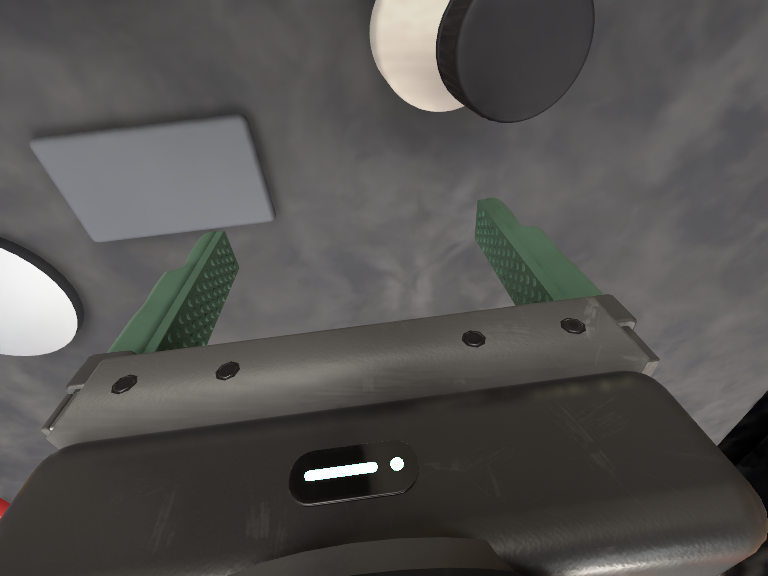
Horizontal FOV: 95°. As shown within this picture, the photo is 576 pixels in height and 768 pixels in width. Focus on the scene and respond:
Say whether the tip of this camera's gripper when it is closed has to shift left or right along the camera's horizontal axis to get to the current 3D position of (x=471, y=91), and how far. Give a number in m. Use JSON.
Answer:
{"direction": "right", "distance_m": 0.033}

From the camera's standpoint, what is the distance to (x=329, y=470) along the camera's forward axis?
5.2 centimetres

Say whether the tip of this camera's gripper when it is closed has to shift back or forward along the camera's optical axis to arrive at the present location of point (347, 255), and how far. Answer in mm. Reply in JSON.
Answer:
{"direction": "forward", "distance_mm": 78}

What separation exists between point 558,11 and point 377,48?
8.1 centimetres

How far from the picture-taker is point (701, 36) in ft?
0.595

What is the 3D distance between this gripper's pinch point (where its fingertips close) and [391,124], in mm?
74

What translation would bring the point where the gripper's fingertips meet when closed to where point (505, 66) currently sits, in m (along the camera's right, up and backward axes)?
(0.039, 0.023, 0.085)

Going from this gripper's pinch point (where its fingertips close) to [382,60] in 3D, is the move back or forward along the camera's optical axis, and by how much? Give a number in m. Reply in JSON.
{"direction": "back", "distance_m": 0.028}

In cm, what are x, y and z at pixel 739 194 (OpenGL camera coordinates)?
(24.0, 6.3, -23.9)

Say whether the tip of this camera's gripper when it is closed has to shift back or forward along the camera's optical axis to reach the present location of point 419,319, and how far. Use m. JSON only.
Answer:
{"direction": "back", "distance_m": 0.083}

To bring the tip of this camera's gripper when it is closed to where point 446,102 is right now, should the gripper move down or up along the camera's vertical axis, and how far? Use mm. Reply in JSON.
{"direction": "up", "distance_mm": 39}

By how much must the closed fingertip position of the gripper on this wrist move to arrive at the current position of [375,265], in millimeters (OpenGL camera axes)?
(7, -9, -85)

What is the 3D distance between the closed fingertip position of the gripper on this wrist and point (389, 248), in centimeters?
8.0

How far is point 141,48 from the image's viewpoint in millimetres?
164

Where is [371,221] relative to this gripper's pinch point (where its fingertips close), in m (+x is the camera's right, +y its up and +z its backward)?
(0.005, 0.018, -0.065)

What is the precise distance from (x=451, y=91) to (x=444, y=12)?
17 mm

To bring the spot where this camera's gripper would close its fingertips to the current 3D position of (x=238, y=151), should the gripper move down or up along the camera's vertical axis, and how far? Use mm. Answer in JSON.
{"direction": "up", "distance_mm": 48}

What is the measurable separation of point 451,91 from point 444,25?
0.047 ft

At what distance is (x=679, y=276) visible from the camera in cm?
27.9

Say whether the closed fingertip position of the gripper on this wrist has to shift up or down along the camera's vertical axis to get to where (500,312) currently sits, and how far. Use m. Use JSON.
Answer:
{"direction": "down", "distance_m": 0.030}
